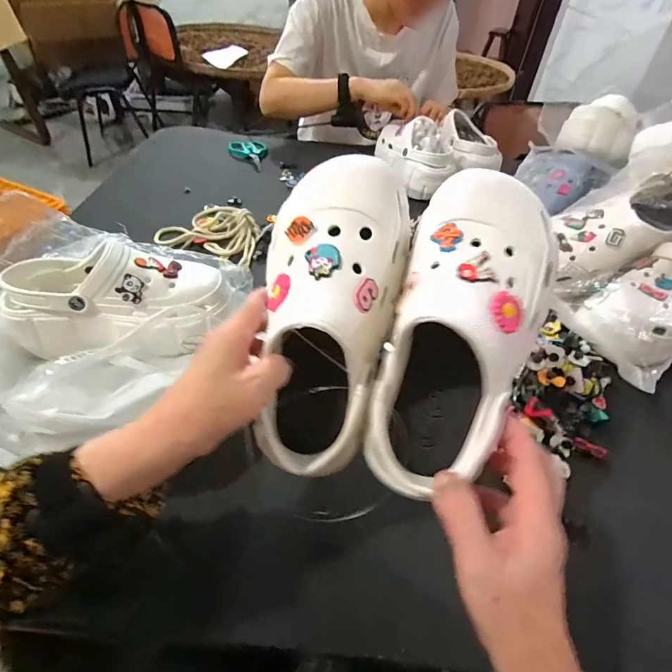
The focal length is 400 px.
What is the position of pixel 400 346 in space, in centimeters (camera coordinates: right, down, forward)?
(4.2, 0.7, 25.8)

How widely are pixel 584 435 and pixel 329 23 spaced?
101.1 centimetres

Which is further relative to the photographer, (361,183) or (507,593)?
(361,183)

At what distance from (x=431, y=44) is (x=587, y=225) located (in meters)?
0.761

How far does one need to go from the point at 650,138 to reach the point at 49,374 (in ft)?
2.785

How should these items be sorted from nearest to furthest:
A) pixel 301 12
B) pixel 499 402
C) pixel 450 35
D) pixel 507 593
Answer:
1. pixel 507 593
2. pixel 499 402
3. pixel 301 12
4. pixel 450 35

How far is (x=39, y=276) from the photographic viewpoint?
1.537 ft

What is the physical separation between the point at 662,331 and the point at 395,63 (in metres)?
0.919

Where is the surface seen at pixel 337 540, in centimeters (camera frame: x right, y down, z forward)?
(0.2, 19.1, 36.8)

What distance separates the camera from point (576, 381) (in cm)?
48.5

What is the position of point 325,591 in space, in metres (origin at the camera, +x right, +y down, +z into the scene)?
(-0.010, 0.226, 0.350)

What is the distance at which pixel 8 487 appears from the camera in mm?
221

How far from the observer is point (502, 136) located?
4.755 ft

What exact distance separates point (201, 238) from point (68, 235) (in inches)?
7.20

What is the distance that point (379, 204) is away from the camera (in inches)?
11.15

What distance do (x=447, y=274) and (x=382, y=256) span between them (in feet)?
0.161

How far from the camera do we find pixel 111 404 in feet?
1.090

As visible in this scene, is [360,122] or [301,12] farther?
[360,122]

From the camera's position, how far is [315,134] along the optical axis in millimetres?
1143

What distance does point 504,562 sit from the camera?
0.219 m

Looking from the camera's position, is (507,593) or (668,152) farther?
(668,152)

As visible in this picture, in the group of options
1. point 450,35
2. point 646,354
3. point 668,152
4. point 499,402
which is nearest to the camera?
point 499,402

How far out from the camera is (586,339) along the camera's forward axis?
20.57 inches
